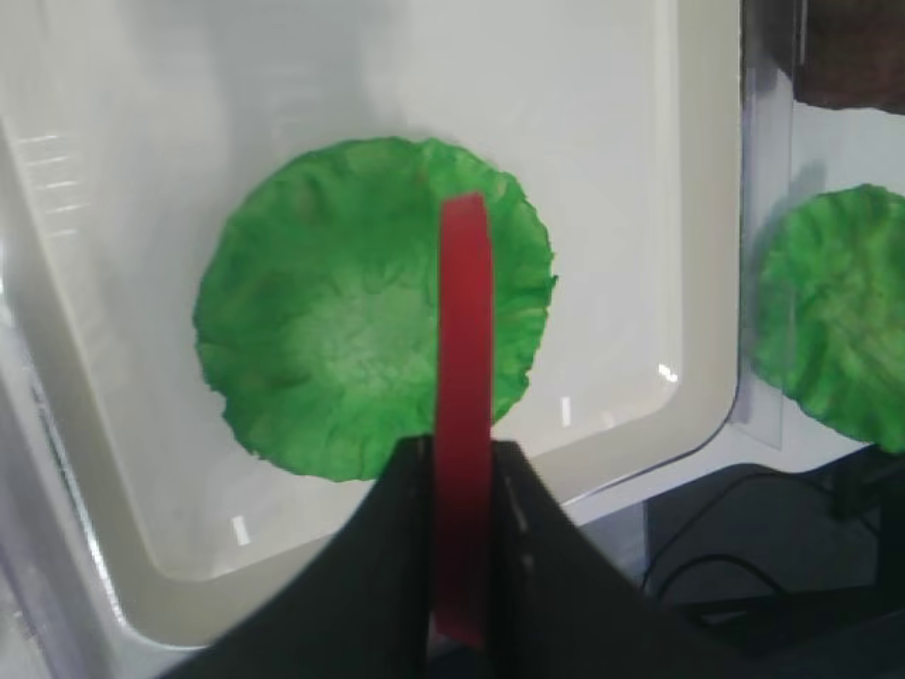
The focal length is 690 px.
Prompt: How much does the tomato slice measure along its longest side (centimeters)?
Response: 6.7

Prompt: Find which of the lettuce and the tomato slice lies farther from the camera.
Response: lettuce

